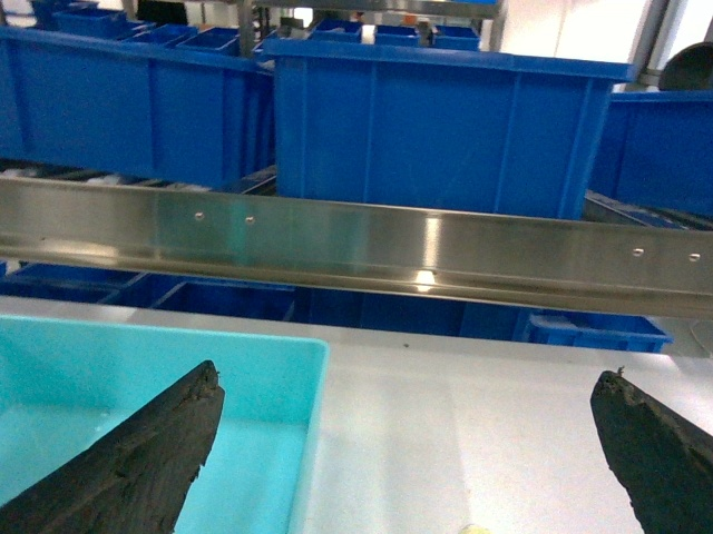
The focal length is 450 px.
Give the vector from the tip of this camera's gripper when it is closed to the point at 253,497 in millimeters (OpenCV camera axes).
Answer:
(-100, 157, 262)

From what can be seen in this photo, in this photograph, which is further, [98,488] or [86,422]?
[86,422]

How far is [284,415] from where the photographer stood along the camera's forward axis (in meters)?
0.42

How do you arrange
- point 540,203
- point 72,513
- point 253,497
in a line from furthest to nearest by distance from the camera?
point 540,203 → point 253,497 → point 72,513

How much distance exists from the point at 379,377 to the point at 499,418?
0.432 feet

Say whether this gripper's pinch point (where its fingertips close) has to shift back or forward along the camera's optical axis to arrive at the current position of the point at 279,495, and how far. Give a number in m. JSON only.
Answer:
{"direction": "forward", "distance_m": 0.265}

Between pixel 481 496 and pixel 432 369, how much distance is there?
160 millimetres

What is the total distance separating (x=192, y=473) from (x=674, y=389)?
592 mm

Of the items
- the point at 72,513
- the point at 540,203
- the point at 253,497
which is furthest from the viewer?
the point at 540,203

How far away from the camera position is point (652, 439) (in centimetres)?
8.1

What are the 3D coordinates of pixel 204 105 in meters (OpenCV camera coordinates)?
(-0.214, -0.228, 0.595)

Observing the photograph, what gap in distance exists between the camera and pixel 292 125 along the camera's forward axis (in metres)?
0.46

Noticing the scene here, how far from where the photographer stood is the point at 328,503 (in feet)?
1.18

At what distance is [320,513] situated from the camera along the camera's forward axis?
352mm

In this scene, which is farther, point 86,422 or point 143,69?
point 143,69

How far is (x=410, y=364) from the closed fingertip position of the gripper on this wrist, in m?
0.43

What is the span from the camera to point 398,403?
1.522 ft

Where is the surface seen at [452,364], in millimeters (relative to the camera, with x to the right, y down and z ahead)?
(101, 103, 524)

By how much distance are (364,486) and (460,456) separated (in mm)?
94

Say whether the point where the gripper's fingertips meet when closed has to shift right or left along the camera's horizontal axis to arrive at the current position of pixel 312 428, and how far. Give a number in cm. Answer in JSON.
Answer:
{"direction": "left", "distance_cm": 4.7}

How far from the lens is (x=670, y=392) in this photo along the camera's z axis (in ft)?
1.69

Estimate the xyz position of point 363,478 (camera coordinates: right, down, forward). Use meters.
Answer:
(-0.002, 0.173, 0.382)

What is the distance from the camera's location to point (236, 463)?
388 mm

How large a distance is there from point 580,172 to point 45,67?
0.69 metres

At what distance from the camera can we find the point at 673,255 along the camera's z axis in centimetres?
47.6

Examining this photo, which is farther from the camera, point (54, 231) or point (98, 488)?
point (54, 231)

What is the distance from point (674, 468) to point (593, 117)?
453mm
